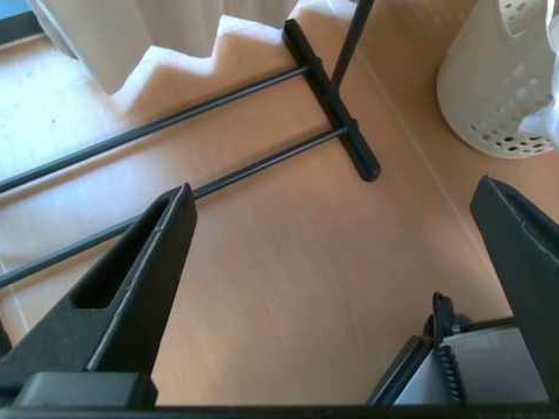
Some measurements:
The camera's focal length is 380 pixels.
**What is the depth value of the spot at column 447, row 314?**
0.502 meters

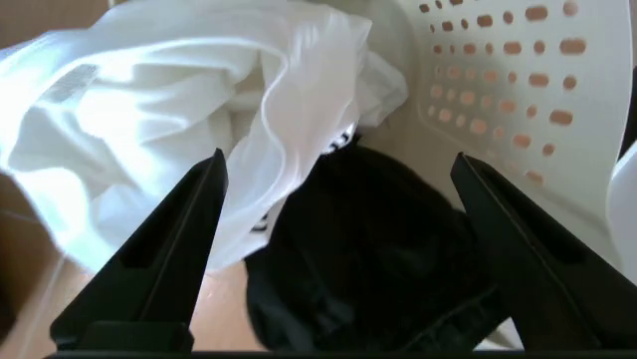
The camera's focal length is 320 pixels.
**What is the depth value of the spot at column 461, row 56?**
0.443 meters

